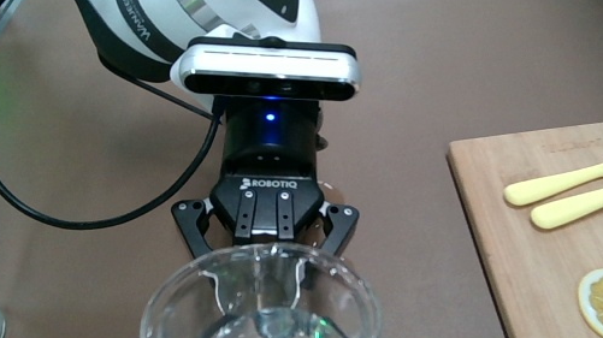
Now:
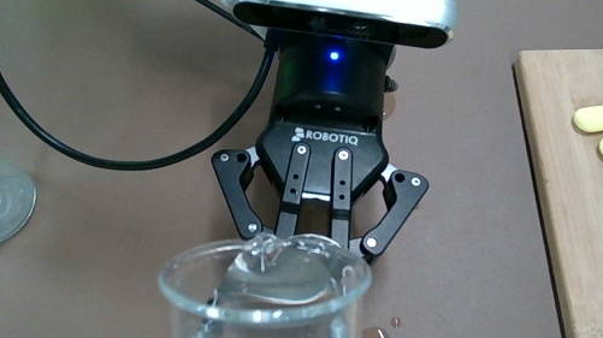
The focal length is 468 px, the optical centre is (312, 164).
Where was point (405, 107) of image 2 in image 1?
[353, 204]
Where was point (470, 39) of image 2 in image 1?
[406, 137]
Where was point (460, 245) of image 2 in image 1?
[418, 328]
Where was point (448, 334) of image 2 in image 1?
out of view
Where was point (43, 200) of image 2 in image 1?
[12, 331]
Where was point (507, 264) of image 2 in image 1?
out of view
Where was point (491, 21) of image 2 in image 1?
[423, 120]
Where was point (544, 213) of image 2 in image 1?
[492, 286]
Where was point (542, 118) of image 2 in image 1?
[476, 198]
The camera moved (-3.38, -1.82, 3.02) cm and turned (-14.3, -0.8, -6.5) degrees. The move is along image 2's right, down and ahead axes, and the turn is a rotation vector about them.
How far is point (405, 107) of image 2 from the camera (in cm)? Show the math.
In image 1: (353, 204)
Lens distortion: small
Corrected for the turn = (353, 204) rotated by (14.3, 0.8, 6.5) degrees = (362, 91)
Parallax in x = 362 - 405 = -43 px
Pixels from centre = 362 - 312 = 50 px
Depth = (focal length · move right - pixels from centre · move ahead) / parallax = (468 · (-3.38) - 50 · 3.02) / (-43) = (-1581.84 - 151) / (-43) = -1732.84 / (-43) = 40.3 cm
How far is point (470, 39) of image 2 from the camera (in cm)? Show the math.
In image 1: (406, 137)
Lens distortion: small
Corrected for the turn = (406, 137) rotated by (14.3, 0.8, 6.5) degrees = (427, 28)
Parallax in x = 427 - 470 = -43 px
Pixels from centre = 427 - 312 = 115 px
Depth = (focal length · move right - pixels from centre · move ahead) / parallax = (468 · (-3.38) - 115 · 3.02) / (-43) = (-1581.84 - 347.3) / (-43) = -1929.14 / (-43) = 44.9 cm
